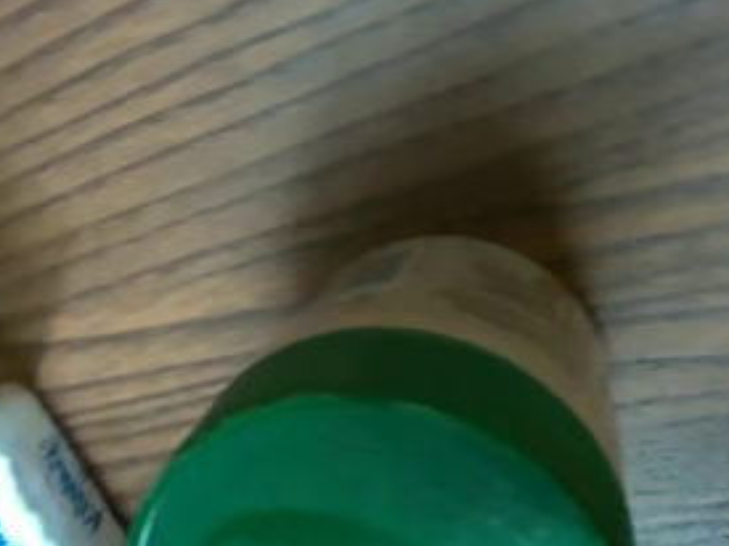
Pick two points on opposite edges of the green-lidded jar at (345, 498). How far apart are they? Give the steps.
Physical span ≈ 5.8 cm
Edges: (149, 498), (624, 498)
Apparent span = 624 - 149 = 475 px
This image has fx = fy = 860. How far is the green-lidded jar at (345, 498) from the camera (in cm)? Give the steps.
Distance = focal length * physical span / apparent span = 860 * 5.8 / 475 = 10.5 cm
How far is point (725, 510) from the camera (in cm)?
18.0
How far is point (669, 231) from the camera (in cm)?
16.8
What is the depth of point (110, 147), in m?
0.188
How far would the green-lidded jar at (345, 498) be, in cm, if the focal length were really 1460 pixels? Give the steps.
Distance = focal length * physical span / apparent span = 1460 * 5.8 / 475 = 17.8 cm
